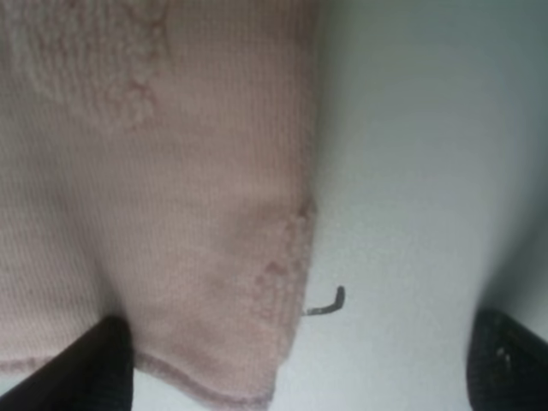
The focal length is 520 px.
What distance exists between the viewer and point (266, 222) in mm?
107

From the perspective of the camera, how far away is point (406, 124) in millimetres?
103

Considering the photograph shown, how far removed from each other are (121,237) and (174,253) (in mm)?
11

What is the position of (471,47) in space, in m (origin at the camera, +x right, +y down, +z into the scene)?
(0.035, -0.030, 0.096)

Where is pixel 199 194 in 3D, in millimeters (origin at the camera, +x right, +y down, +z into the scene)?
(-16, -3, 106)

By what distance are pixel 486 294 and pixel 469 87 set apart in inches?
1.94

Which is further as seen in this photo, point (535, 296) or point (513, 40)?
point (535, 296)

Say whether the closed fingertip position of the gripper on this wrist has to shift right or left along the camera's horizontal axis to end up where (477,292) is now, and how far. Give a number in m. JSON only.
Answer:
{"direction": "right", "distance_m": 0.043}

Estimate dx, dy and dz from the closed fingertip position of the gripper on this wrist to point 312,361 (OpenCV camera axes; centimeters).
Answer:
(0.5, 0.8, 0.7)

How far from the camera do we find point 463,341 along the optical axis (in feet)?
0.42

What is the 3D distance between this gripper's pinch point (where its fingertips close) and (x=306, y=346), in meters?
0.007

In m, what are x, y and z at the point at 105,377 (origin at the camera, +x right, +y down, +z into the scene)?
(-0.035, 0.034, 0.106)

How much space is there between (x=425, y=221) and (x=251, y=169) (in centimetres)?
4.0

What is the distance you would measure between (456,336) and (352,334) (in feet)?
0.08

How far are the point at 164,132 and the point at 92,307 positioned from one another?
0.152 feet

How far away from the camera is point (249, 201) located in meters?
0.10

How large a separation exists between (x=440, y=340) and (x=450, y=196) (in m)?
0.04

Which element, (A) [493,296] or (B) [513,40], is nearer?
(B) [513,40]

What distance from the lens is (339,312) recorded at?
124mm

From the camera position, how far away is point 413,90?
10.0 cm

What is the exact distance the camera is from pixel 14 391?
89mm

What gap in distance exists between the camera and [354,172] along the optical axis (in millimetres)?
107

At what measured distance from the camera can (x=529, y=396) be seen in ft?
0.31
